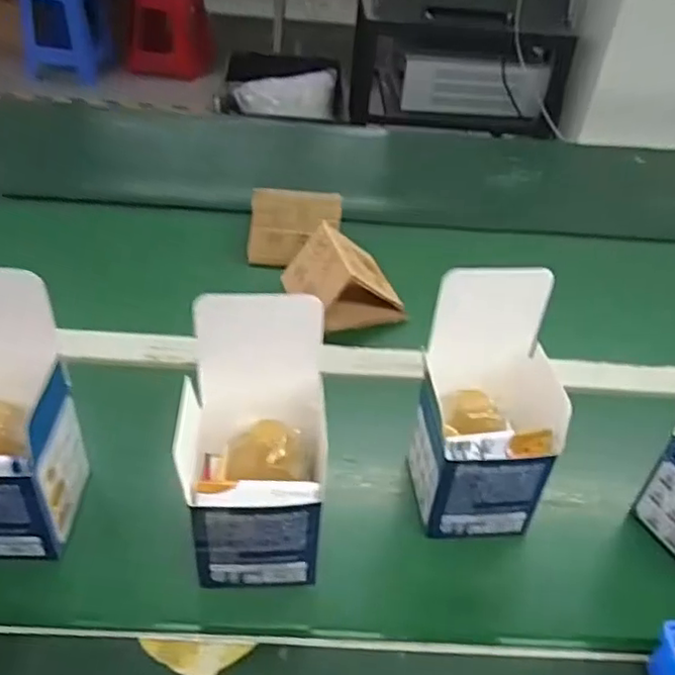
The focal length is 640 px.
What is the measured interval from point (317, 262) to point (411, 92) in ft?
5.45

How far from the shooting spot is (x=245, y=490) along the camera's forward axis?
390 millimetres

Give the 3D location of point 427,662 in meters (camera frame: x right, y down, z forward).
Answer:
(0.057, 0.205, 0.403)

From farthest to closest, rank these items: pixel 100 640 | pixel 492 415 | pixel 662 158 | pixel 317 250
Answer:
1. pixel 662 158
2. pixel 317 250
3. pixel 492 415
4. pixel 100 640

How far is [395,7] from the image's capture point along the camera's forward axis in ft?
6.60

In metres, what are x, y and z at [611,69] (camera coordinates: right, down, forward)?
(0.855, -0.836, 1.987)

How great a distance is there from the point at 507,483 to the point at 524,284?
13.9cm

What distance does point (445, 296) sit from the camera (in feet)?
1.45

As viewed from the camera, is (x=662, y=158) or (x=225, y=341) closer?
(x=225, y=341)

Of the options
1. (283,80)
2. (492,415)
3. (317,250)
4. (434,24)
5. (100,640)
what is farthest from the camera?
(283,80)

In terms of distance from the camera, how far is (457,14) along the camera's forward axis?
1.99m

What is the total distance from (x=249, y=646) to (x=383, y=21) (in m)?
2.06

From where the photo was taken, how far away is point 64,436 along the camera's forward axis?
441 millimetres

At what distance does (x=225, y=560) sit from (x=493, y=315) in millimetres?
248

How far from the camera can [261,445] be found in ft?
1.37

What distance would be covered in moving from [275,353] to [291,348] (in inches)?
0.43

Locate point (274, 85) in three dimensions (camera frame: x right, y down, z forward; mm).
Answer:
(-257, -1025, 2593)

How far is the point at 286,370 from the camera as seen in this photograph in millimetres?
414

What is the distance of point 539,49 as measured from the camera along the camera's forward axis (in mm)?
2196

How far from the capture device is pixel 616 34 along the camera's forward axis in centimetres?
193.9

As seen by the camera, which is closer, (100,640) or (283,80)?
(100,640)

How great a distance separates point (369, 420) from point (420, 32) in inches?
66.52
